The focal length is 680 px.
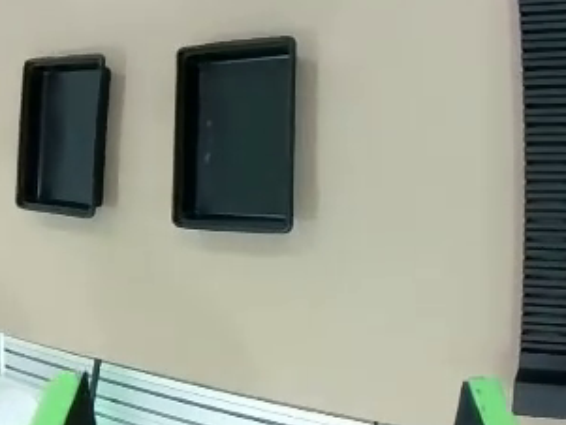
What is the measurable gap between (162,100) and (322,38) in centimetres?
20.2

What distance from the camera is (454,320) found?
0.597 metres

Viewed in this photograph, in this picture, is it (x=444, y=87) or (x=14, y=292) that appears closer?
(x=444, y=87)

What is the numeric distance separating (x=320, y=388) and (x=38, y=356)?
0.597 meters

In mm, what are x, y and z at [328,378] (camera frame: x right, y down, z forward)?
(45, 166, 658)

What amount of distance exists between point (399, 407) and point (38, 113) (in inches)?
22.31

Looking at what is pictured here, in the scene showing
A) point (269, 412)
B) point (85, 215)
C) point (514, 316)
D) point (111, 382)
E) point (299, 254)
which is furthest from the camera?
point (111, 382)

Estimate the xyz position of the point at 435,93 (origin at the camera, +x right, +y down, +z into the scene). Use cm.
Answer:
(13.9, -10.8, 59.7)

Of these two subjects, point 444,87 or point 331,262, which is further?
point 331,262

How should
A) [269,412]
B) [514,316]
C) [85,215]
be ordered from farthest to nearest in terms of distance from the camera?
[269,412]
[85,215]
[514,316]

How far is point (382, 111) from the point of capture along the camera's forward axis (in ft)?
2.041

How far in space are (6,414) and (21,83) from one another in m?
0.529

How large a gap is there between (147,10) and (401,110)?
0.328 m

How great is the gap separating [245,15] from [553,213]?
1.212 feet

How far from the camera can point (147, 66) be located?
0.746 m

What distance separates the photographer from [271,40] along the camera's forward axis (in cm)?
64.0

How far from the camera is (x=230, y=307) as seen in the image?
707mm

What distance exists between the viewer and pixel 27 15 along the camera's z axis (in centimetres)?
84.0

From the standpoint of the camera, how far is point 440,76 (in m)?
0.594

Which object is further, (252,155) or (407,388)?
(252,155)

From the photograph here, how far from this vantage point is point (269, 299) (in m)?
0.686

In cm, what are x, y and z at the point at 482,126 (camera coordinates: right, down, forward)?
(17.8, -7.6, 57.8)

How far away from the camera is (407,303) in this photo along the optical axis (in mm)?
618
